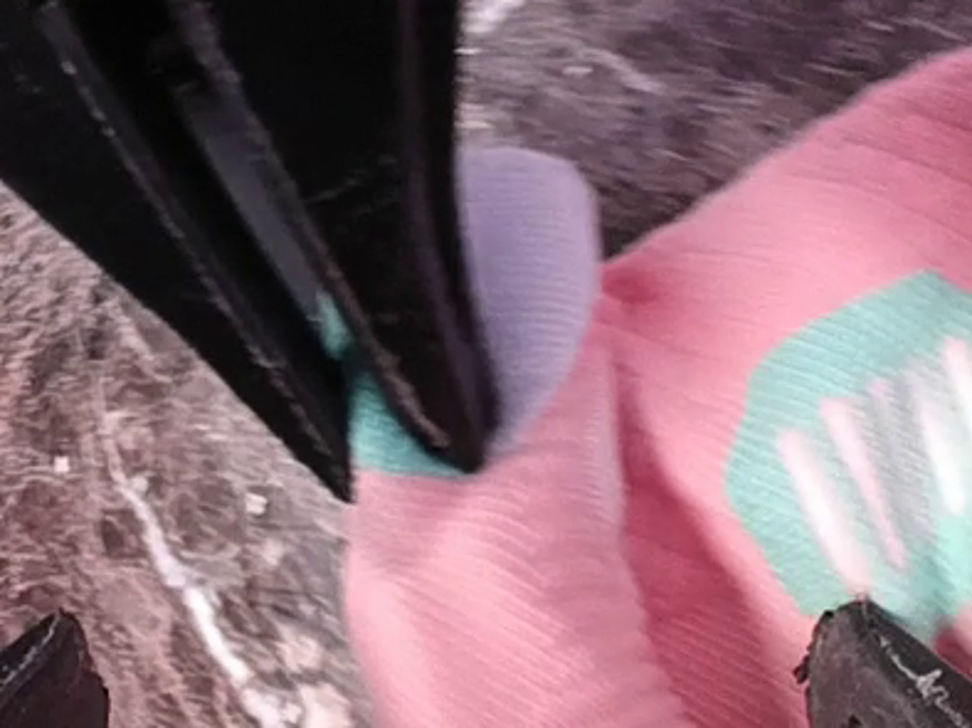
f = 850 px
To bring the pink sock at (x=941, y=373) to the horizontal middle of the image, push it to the left.
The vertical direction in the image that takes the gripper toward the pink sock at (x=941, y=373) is up.
